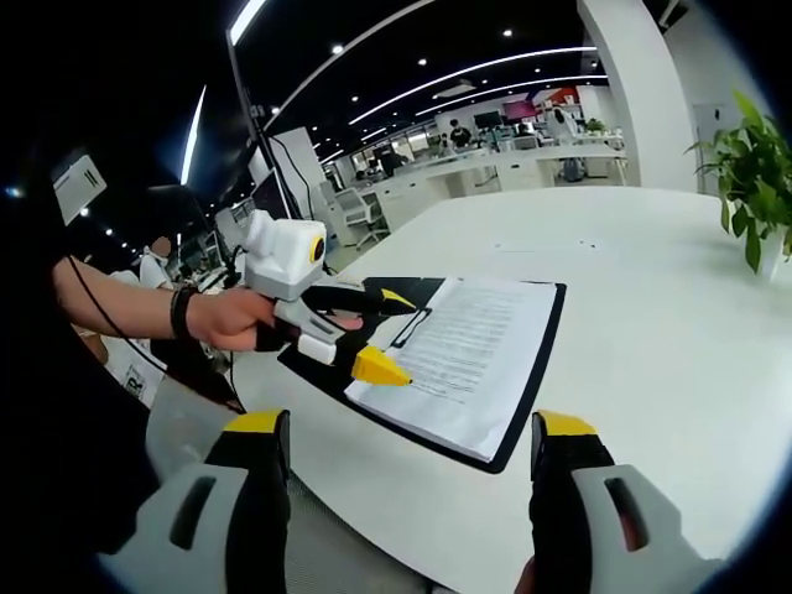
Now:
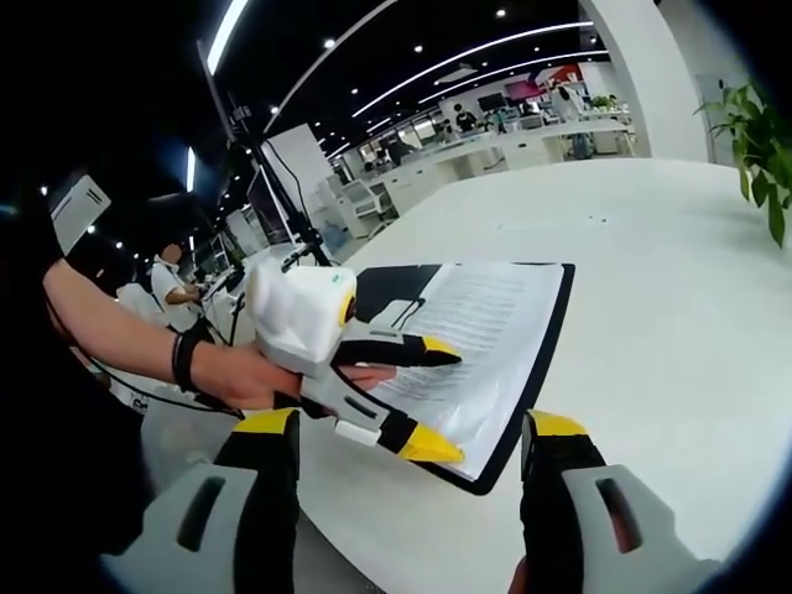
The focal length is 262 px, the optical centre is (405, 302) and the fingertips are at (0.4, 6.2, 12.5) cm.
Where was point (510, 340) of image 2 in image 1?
[510, 344]
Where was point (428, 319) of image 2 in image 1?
[436, 325]
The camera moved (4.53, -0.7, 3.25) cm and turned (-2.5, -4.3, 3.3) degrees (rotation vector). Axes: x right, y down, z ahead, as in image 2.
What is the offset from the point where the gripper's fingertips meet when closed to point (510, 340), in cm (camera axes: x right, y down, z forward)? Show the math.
Match in image 1: (510, 344)
Lens distortion: too large to triangulate
Depth: about 26.6 cm
Right of the camera: about 11.4 cm
Down from the camera: about 4.2 cm
From the fingertips = (right, down, depth) - fingertips = (11.4, 4.2, 26.6) - (0.4, 6.2, 12.5) = (11.0, -2.0, 14.1) cm
Would closing now pinch that exact spot? no
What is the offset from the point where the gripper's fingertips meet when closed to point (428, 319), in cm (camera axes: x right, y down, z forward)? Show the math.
Match in image 1: (436, 325)
Lens distortion: small
Without the rotation = (436, 325) rotated by (2.5, 4.3, -3.3) degrees = (457, 311)
Disparity in x = 457 - 428 = 29 px
Pixels from centre = 457 - 405 = 52 px
Depth = (focal length * move right - pixels from centre * move ahead) / disparity = (262 * 4.53 - 52 * 3.25) / 29 = (1186.86 - 169) / 29 = 1017.86 / 29 = 35.1 cm
Right of the camera = (x - centre x) * depth / focal length = (428 - 405) * 35.1 / 262 = 3.1 cm
Down from the camera = (y - centre y) * depth / focal length = (319 - 302) * 35.1 / 262 = 2.3 cm
From the fingertips = (right, down, depth) - fingertips = (3.1, 2.3, 35.1) - (0.4, 6.2, 12.5) = (2.7, -3.9, 22.6) cm
Would closing now pinch that exact spot? no
